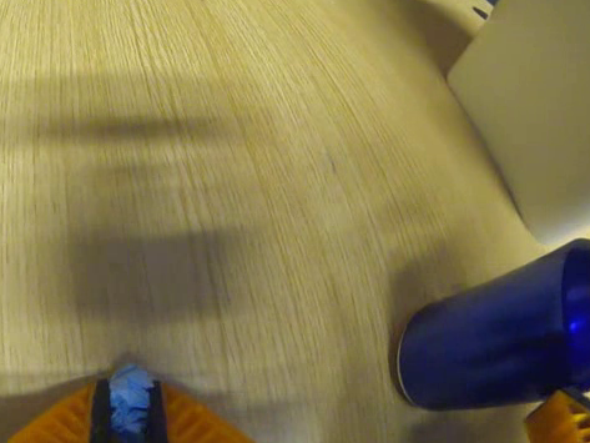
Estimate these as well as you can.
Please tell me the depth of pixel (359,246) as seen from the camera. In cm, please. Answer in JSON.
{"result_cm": 22.2}
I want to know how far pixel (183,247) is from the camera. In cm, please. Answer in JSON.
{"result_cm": 17.9}
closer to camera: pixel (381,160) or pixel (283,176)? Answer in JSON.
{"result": "pixel (283,176)"}
